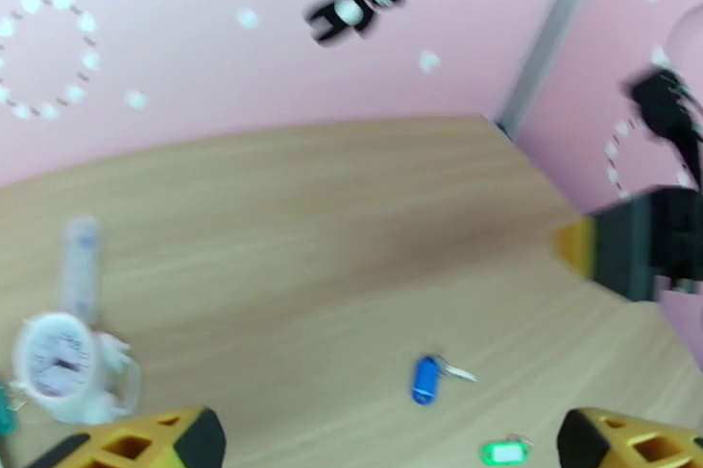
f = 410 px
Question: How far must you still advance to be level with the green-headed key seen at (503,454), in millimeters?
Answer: Around 129 millimeters to go.

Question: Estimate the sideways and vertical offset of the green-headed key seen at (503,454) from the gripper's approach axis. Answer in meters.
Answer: Shift 0.099 meters right and 0.229 meters down.

